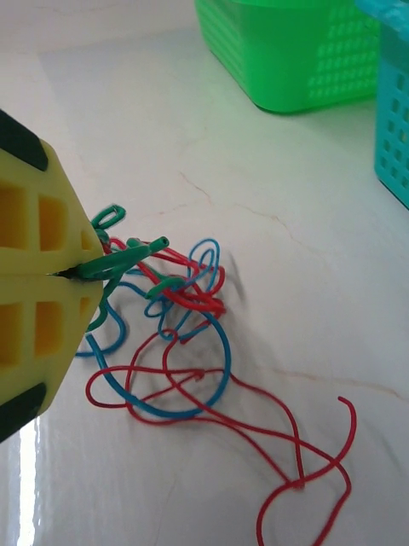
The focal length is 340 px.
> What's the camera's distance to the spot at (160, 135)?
0.285 m
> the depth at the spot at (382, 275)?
0.188 m
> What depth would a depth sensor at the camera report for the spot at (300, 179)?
0.241 m
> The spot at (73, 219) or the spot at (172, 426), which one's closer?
the spot at (73, 219)
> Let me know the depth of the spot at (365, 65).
0.260 m
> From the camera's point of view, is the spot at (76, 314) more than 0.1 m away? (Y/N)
N
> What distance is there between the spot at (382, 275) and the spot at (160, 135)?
0.206 m
